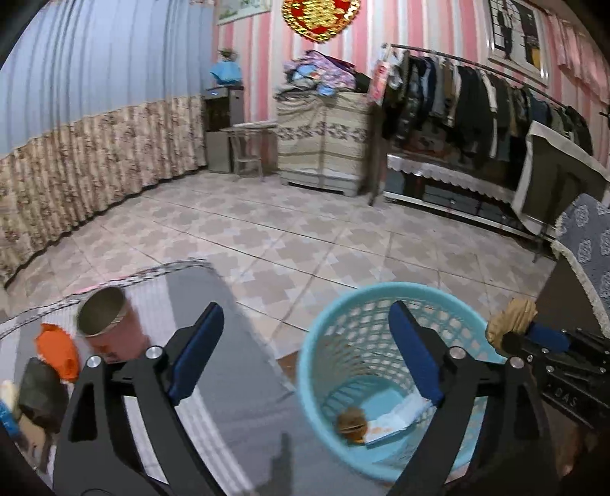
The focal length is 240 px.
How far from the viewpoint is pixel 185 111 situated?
2112 mm

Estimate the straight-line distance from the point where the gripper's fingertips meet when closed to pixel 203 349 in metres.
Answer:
0.06

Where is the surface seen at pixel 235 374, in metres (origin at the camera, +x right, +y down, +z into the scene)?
(-0.069, 0.131, 0.200)

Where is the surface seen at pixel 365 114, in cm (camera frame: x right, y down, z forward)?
(45.4, -96.0, 154.6)

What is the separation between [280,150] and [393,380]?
1.95 meters

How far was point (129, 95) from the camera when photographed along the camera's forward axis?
1.45 metres

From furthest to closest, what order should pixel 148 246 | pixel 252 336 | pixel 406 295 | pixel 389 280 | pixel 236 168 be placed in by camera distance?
pixel 236 168
pixel 148 246
pixel 389 280
pixel 406 295
pixel 252 336

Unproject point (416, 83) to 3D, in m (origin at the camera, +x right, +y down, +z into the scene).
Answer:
(0.772, -1.095, 1.218)

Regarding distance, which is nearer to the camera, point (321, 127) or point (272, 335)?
point (272, 335)

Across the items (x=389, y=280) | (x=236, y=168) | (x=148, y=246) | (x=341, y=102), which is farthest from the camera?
(x=236, y=168)

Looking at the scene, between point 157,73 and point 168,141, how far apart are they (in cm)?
81.5

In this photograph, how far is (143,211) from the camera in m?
1.65

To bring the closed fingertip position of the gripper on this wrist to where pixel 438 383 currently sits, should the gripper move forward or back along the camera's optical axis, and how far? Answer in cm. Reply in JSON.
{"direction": "back", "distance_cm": 7.4}

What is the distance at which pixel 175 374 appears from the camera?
0.197 ft

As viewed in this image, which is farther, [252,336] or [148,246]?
[148,246]

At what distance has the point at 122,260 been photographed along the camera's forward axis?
3.552 feet

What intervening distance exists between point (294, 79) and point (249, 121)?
3.216 ft

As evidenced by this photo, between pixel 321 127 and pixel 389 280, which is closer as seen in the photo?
pixel 389 280

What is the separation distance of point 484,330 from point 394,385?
0.23m

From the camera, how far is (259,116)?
2.34m

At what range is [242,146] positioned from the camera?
2.29 meters

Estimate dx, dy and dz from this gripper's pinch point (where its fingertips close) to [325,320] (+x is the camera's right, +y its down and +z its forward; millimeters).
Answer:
(22, 48, 110)

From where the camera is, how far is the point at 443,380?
57mm

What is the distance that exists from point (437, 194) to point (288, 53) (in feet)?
6.55

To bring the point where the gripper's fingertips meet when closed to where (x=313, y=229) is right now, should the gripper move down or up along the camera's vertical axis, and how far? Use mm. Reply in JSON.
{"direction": "up", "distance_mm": 115}

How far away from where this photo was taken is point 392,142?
1734 mm

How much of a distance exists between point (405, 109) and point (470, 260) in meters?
1.08
